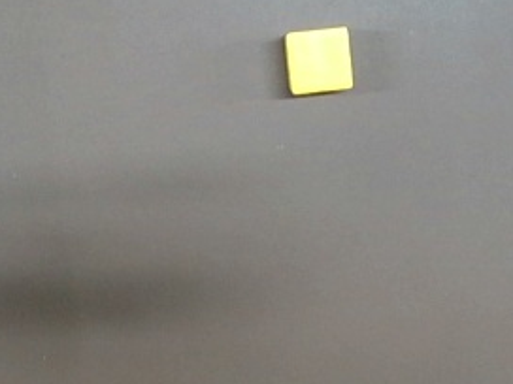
(1) Is the block at 317,55 small enough across to fit a 0.1 m opening? True or false?
Solution: True
